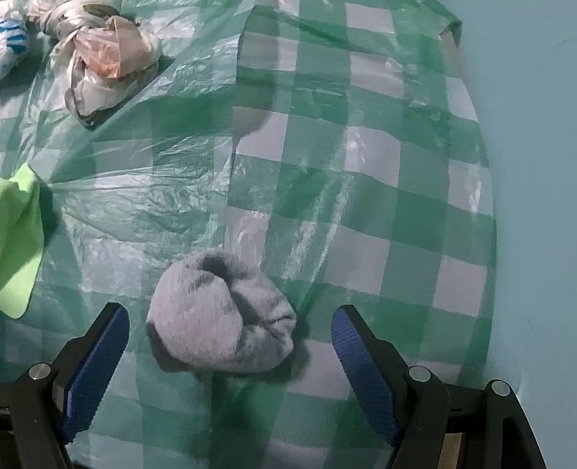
In camera coordinates, point x=435, y=46 has a depth of 17.6 cm.
From the lens, point x=39, y=23 is about 13.3 cm away.
The range from the camera to point x=188, y=12 is 17.0 cm.
As the crow flies, point x=338, y=155 to point x=294, y=9 is 11.5 cm.
In this image, the depth of point x=205, y=231 is roughly 15.5 cm.
In camera coordinates, point x=338, y=155 has a depth of 16.7 cm.
The scene depth at point x=294, y=9 is 17.9 cm.
